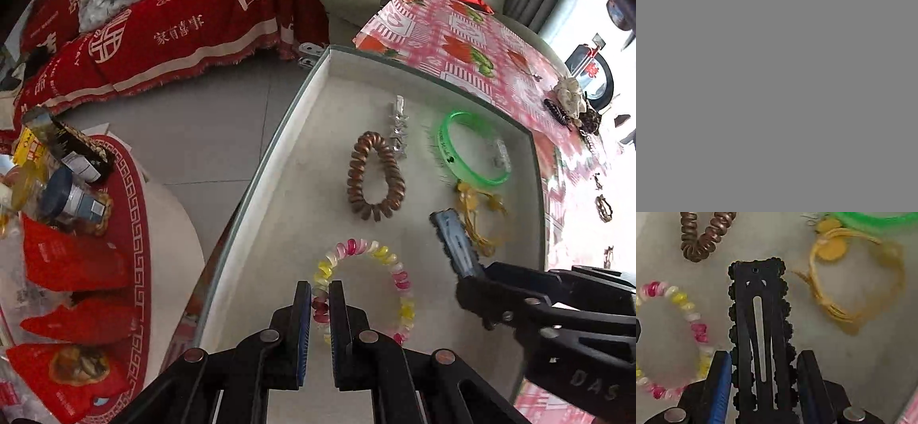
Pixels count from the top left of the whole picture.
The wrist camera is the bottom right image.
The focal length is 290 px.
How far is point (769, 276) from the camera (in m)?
0.13
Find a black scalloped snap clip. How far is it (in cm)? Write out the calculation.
Pixel: (763, 343)
Endpoints: (733, 348), (790, 345)
Size in pixels = √((790 − 733)² + (348 − 345)²) = 57 px
Actual size ≈ 2.6 cm
Depth = focal length × actual size ÷ size in pixels = 290 × 2.6 ÷ 57 = 13.2 cm
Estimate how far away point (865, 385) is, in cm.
13.3
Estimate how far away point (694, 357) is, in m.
0.17
